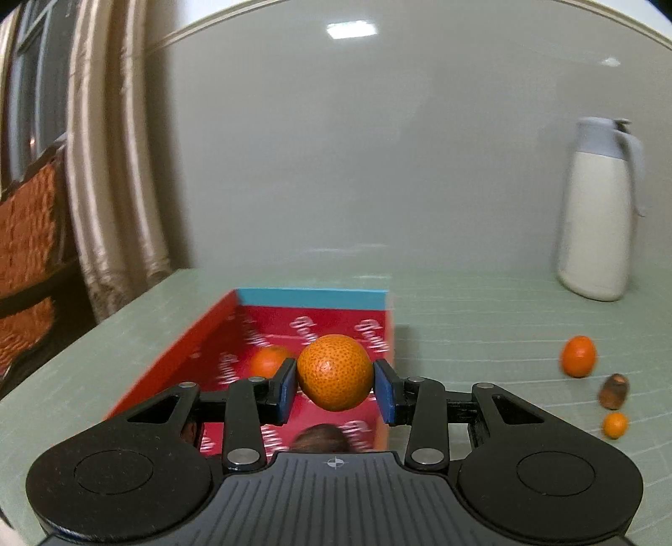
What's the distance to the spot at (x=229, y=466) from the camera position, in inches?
2.2 in

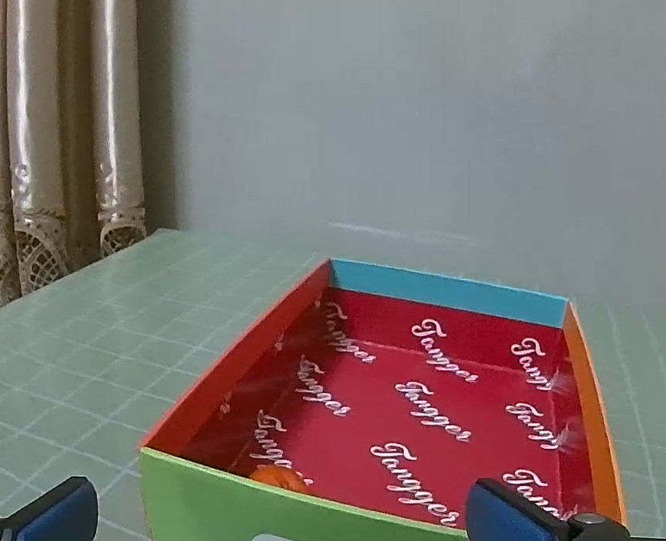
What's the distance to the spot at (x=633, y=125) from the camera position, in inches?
20.4 in

